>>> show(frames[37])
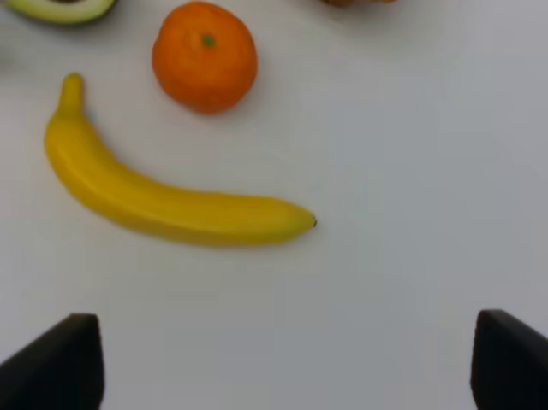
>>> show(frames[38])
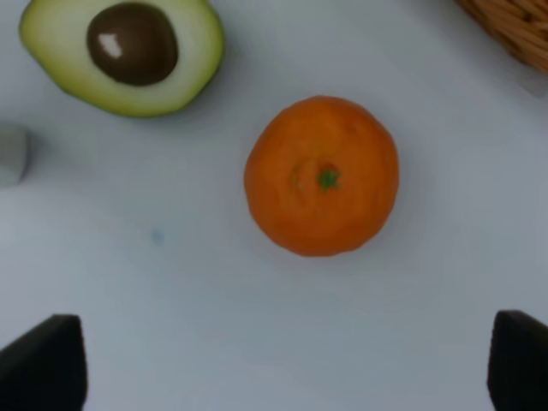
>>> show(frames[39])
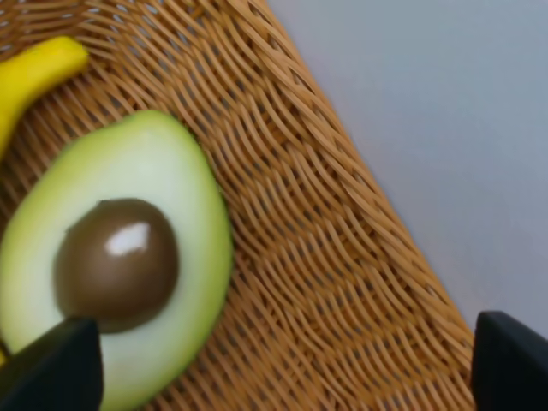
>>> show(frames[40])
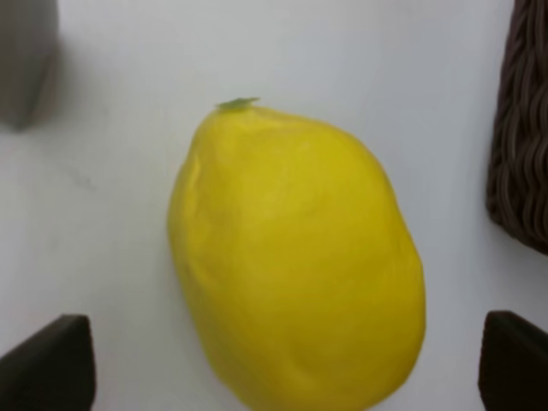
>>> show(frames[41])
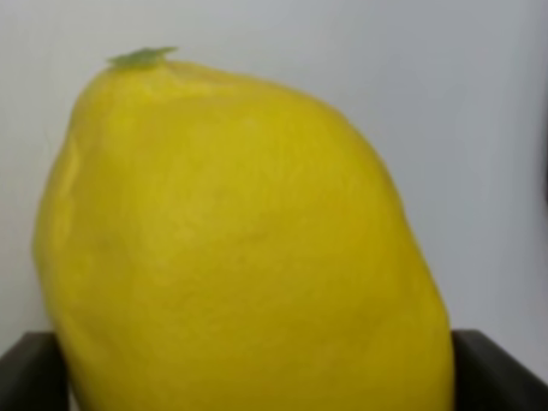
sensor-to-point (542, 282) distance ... 208mm.
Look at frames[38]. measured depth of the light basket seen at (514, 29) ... 231mm.
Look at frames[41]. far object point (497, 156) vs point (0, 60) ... Point (497, 156).
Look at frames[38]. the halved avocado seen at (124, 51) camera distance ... 216mm.
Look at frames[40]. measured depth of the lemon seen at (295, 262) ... 115mm.
